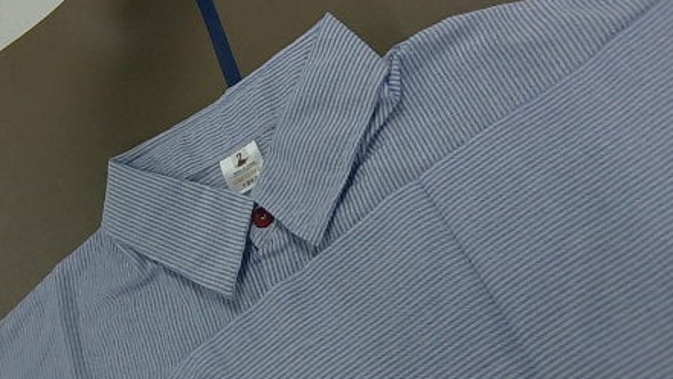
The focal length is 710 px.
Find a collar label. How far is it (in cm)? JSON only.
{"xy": [241, 168], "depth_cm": 39.7}
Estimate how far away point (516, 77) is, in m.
0.338
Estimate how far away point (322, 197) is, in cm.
36.4
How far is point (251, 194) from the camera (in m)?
0.391
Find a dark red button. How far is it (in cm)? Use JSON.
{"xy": [263, 219], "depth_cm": 37.9}
